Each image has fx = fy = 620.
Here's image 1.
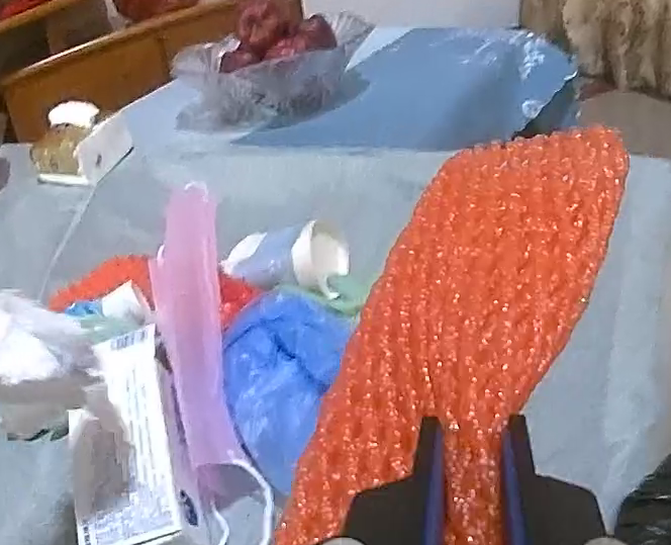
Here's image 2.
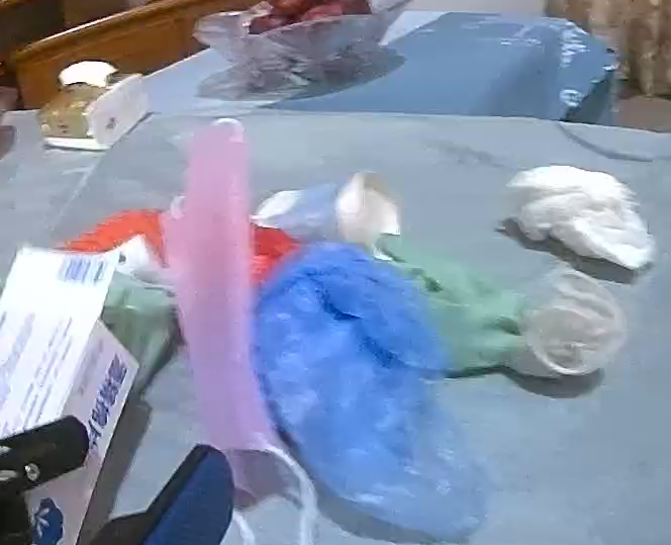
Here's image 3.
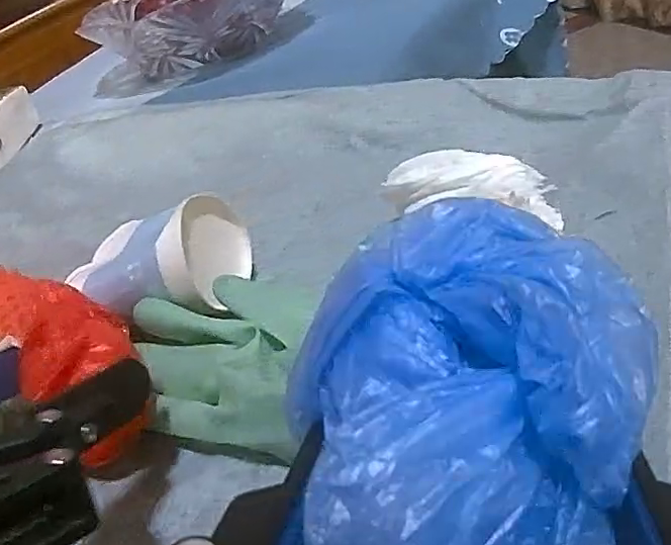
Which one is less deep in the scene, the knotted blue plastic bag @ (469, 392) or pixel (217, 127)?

The knotted blue plastic bag @ (469, 392).

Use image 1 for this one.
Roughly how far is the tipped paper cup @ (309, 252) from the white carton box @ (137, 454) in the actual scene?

161 millimetres.

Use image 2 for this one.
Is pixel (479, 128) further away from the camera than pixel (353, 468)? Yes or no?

Yes.

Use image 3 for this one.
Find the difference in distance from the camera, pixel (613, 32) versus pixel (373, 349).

1688 millimetres.

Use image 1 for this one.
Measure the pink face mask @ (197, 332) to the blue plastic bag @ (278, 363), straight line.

46 millimetres.

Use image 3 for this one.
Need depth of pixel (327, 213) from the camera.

320 millimetres.

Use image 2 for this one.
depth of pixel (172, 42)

1330 millimetres.

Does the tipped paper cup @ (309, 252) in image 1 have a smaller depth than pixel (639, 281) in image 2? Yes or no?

No.

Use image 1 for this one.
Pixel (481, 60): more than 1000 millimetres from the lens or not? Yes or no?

No.

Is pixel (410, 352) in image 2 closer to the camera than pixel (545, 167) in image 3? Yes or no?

Yes.

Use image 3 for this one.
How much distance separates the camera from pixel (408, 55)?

548 millimetres.

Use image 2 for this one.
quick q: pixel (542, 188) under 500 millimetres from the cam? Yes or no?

Yes.

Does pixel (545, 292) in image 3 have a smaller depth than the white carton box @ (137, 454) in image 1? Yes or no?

Yes.

